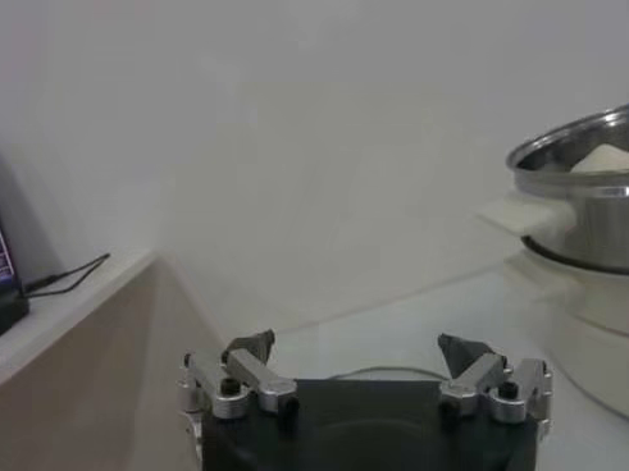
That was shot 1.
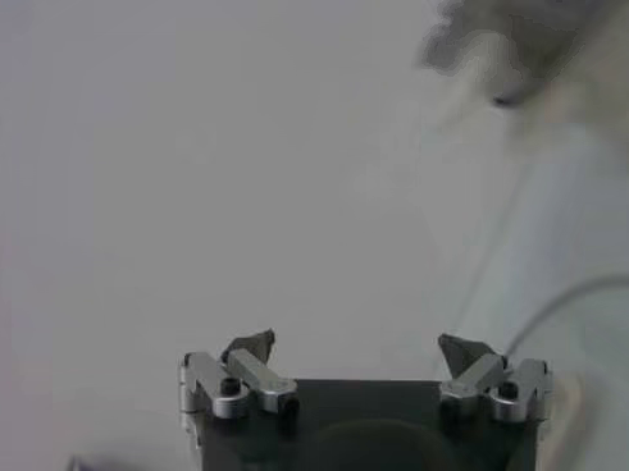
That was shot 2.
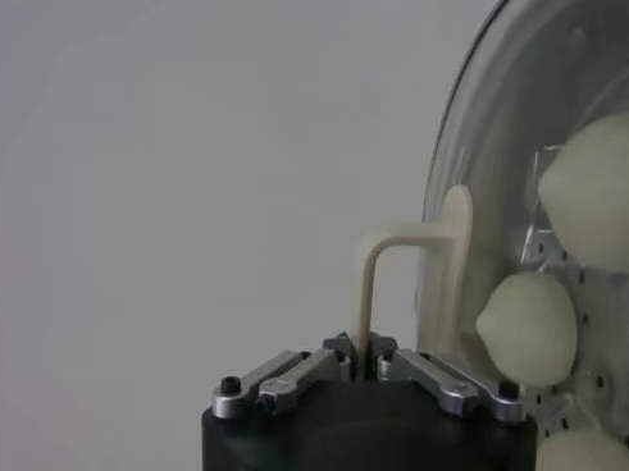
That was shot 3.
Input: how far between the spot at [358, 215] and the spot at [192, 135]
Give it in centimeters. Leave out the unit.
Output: 19.9
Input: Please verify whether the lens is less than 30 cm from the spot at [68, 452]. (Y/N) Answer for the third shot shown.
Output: N.
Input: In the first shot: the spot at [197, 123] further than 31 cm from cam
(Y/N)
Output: Y.
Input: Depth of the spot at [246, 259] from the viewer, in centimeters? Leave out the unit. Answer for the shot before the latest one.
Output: 62.2
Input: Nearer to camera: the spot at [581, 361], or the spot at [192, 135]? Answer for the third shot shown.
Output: spot at [581, 361]
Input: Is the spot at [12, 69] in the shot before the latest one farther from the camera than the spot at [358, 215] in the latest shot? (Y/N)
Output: Y.
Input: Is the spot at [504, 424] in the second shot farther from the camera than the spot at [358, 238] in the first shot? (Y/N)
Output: N.
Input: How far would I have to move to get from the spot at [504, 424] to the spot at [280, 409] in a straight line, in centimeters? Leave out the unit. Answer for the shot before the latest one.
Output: 7.7
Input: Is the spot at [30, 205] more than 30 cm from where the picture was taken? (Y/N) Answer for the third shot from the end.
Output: Y.
